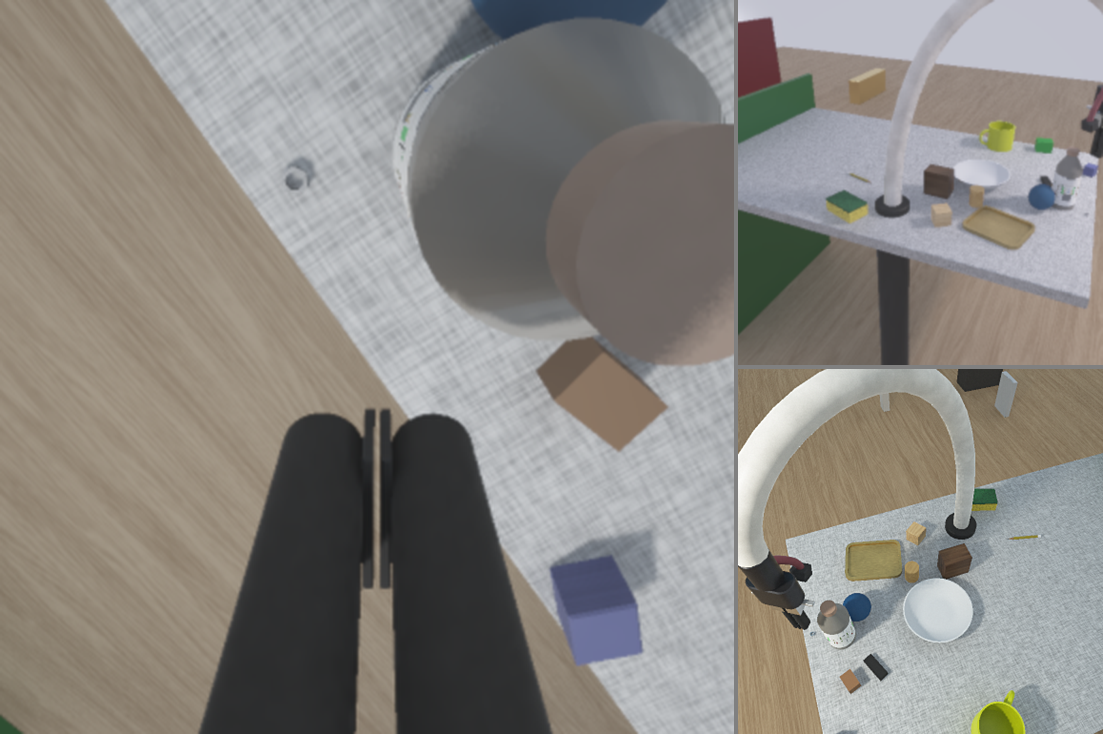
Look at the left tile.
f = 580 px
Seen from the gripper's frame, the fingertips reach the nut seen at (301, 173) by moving 2.9 cm to the left, 3.1 cm up and 14.1 cm forward.
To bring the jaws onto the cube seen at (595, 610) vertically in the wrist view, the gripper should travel 15.7 cm down.
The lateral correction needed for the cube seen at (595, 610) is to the right.
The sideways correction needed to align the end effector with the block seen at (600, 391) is 8.6 cm to the right.
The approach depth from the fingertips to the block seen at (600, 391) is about 12.1 cm.
